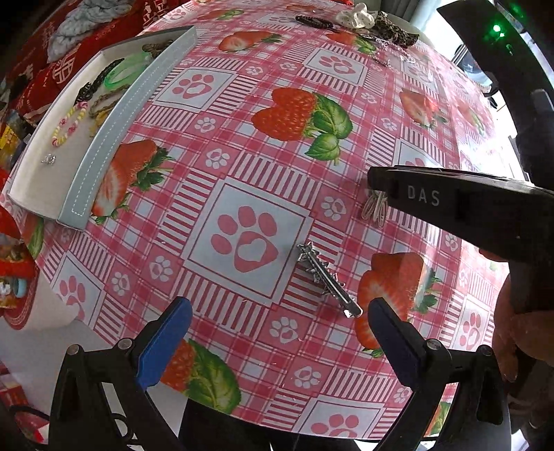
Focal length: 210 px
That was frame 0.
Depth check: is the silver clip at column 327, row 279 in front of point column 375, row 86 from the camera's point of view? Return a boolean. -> True
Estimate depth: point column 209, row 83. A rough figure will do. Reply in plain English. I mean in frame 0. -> Roughly 0.18 m.
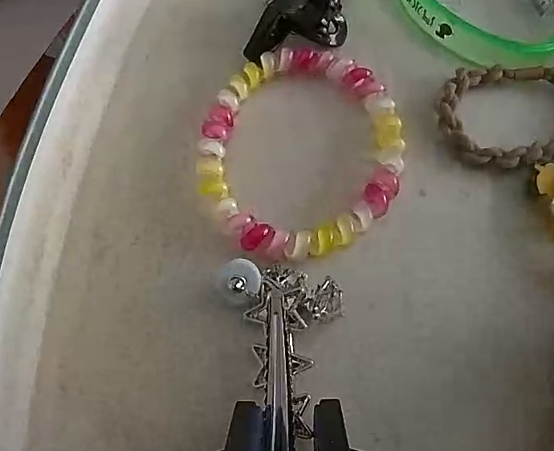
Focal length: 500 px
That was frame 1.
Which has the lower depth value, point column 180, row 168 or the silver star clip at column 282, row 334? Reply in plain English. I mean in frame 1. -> The silver star clip at column 282, row 334 is closer to the camera.
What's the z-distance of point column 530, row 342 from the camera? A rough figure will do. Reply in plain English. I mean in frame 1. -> Somewhere near 0.13 m.
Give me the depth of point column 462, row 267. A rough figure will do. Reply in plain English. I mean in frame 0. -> Point column 462, row 267 sits about 0.16 m away.
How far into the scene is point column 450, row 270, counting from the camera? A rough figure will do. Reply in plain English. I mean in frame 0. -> It's roughly 0.15 m from the lens.
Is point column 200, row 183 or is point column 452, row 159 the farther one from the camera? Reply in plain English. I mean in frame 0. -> Looks like point column 452, row 159.
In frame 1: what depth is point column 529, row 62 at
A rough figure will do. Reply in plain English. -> It's about 0.16 m away.
